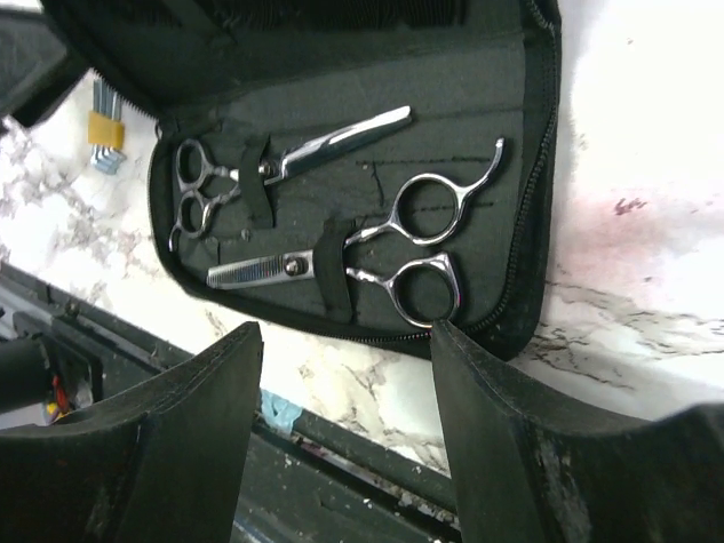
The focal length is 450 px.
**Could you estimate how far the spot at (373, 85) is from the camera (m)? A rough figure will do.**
0.17 metres

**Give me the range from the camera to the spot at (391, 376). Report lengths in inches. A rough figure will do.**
7 inches

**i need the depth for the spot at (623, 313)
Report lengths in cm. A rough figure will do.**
13 centimetres

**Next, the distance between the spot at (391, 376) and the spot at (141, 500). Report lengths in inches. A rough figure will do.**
5 inches

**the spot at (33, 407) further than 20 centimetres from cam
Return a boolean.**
true

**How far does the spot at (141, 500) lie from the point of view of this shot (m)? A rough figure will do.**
0.07 metres

